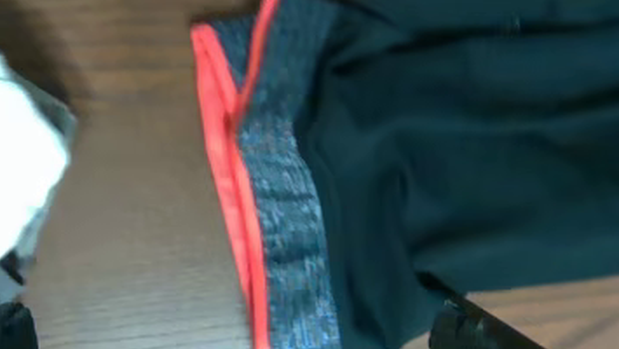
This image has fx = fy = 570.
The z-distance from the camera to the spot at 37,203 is 25 cm.
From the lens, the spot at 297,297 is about 31 cm away.
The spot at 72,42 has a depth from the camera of 32 cm.
